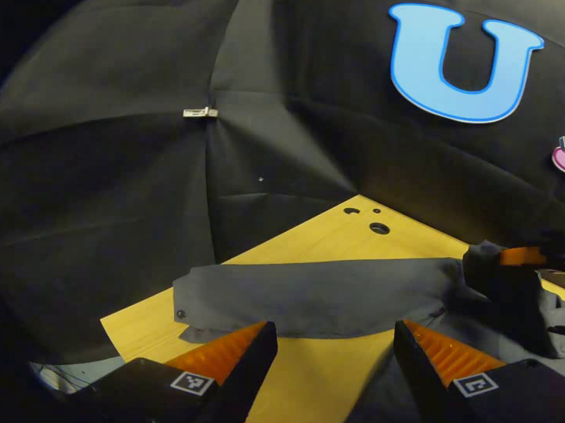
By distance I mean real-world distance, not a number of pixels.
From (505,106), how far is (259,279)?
0.599 m

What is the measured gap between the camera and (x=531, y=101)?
0.802 ft

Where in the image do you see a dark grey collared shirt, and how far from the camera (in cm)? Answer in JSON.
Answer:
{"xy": [376, 302], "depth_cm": 36.5}

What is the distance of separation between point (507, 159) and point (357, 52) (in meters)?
0.447

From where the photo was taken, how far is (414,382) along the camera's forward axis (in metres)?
0.085

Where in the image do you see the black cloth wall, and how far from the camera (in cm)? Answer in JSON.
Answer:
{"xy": [323, 132], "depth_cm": 68.4}

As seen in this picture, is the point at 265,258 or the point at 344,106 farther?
the point at 344,106

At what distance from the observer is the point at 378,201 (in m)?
0.705

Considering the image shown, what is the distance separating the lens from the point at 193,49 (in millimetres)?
536

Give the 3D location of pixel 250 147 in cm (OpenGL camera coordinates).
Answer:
(-10.3, 22.0, -73.1)

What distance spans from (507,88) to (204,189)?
0.828 metres

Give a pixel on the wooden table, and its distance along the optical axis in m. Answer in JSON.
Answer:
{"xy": [308, 396], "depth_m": 0.216}

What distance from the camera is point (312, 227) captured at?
1.914 feet

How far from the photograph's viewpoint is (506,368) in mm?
50

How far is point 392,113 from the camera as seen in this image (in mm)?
501

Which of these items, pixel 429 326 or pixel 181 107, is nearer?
pixel 429 326

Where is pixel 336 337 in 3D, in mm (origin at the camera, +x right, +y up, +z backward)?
(67, -201, -301)

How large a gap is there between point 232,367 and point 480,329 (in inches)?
15.65

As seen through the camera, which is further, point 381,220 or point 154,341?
point 381,220

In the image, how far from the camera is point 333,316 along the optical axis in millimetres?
339
